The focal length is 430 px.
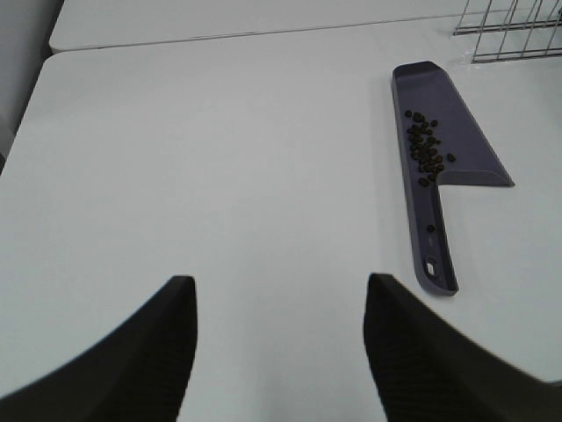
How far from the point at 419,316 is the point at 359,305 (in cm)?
31.0

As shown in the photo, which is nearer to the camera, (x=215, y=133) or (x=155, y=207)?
(x=155, y=207)

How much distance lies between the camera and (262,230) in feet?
1.462

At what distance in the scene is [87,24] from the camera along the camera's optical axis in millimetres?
726

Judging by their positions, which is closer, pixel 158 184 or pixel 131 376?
pixel 131 376

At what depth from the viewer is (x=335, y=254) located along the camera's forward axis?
1.397 ft

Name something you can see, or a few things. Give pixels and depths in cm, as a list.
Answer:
- dustpan (438, 123): 54.5 cm

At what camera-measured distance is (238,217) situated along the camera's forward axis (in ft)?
1.502

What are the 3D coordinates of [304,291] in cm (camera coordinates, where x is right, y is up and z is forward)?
(2.3, -9.2, 40.0)

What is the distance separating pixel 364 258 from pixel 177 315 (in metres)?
0.342

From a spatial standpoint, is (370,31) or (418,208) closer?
(418,208)

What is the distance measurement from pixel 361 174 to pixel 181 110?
0.254 metres

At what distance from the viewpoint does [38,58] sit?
687mm

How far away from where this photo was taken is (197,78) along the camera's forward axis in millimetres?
622

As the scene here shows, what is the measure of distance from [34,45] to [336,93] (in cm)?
47.9

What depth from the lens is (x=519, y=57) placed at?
0.640 metres

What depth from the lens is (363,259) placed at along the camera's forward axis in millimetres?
421

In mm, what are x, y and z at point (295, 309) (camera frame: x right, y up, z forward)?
(14, -106, 388)
